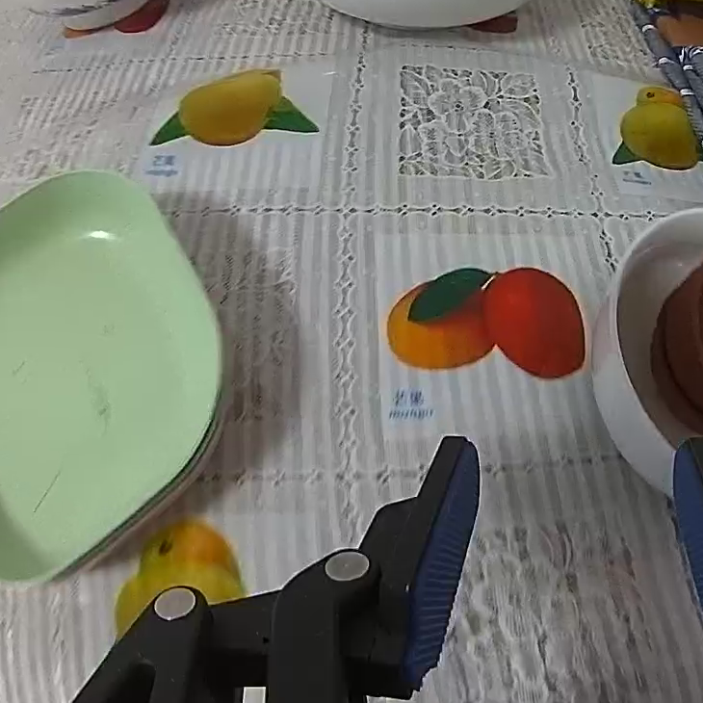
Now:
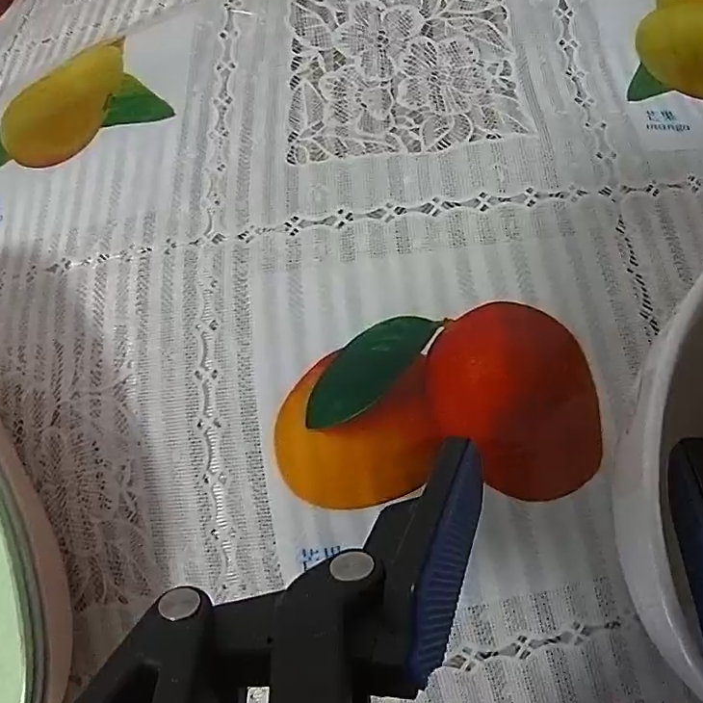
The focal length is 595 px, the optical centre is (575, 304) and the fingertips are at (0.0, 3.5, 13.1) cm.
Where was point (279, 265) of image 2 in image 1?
[394, 230]
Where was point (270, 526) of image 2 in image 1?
[377, 375]
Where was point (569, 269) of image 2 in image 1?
[570, 255]
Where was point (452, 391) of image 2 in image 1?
[498, 312]
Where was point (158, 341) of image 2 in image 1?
[309, 262]
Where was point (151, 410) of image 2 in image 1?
[302, 301]
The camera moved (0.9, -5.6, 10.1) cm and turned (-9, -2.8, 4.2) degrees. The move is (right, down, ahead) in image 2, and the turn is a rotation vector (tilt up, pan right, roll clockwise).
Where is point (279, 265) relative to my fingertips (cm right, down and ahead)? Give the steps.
Same point in image 1: (394, 230)
Lens distortion: too large to triangulate
Depth ≈ 14.7 cm
Right of the camera ≈ -8.0 cm
Down from the camera ≈ -1.1 cm
Offset = (right, down, depth) − fingertips = (-8.0, -1.1, 14.7) − (0.0, 3.5, 13.1) = (-8.0, -4.6, 1.6) cm
Between the fingers? no
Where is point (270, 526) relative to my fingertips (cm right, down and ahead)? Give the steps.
Same point in image 1: (377, 375)
Lens distortion: too large to triangulate
Depth ≈ 12.2 cm
Right of the camera ≈ -7.3 cm
Down from the camera ≈ 5.3 cm
Offset = (right, down, depth) − fingertips = (-7.3, 5.3, 12.2) − (0.0, 3.5, 13.1) = (-7.3, 1.8, -0.9) cm
Between the fingers? no
